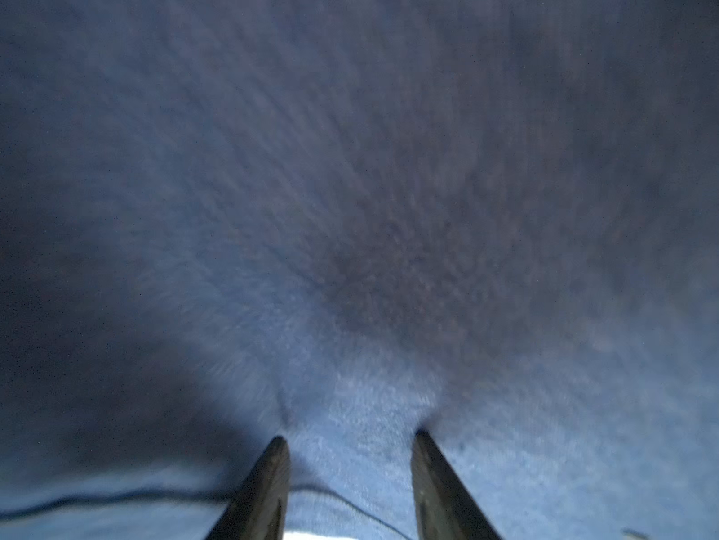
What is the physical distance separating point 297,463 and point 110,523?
0.07 metres

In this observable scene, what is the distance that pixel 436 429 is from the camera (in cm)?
8.4

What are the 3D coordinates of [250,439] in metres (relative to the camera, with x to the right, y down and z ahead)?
(-0.035, 0.050, 0.094)

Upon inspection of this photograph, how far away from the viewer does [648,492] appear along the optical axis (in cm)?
8.7

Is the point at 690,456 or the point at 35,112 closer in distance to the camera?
the point at 35,112

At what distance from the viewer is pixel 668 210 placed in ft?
0.15

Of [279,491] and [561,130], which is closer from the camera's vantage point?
[561,130]

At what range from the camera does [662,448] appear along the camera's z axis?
76 mm

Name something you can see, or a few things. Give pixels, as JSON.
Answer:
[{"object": "denim", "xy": [392, 234]}]

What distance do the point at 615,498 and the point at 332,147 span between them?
4.89 inches

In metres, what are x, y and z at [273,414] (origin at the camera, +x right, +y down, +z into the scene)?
(-0.026, 0.040, 0.089)

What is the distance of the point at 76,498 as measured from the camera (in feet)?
0.28

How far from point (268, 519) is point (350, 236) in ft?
0.22

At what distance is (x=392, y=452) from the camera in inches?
3.71

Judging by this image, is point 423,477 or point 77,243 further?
point 423,477

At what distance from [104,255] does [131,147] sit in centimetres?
2.3

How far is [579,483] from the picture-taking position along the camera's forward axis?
3.55 inches

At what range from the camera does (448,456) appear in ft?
0.30
